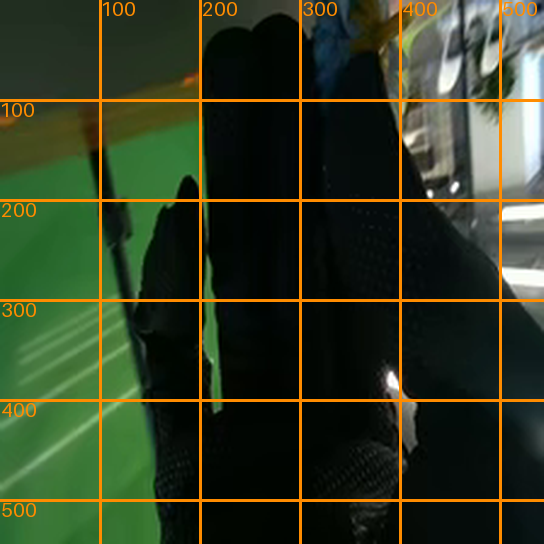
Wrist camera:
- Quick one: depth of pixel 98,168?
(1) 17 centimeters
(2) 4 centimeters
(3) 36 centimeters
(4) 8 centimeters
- 3
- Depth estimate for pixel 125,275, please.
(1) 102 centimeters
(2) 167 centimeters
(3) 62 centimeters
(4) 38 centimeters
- 4
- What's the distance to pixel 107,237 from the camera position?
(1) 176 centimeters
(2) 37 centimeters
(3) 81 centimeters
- 2
